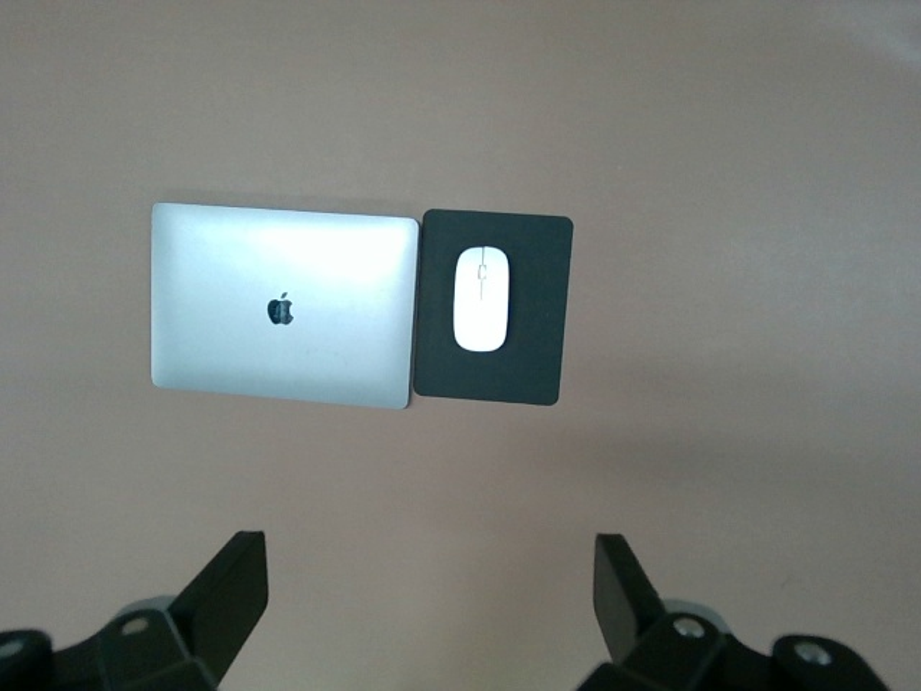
When sorting by increasing size, is it an error if the silver laptop near [277, 303] comes later than the white mouse near [481, 279]? Answer: No
If the white mouse near [481, 279] is struck on the side facing away from the silver laptop near [277, 303], which way does it get knocked from the camera's view, left or right? Answer: Left
In a copy of this image mirrored top-to-bottom, is the white mouse near [481, 279] to the left or right of the silver laptop near [277, 303]? Answer: Right
Would a computed width ratio of the silver laptop near [277, 303] over the white mouse near [481, 279] below one be a mistake? Answer: Yes
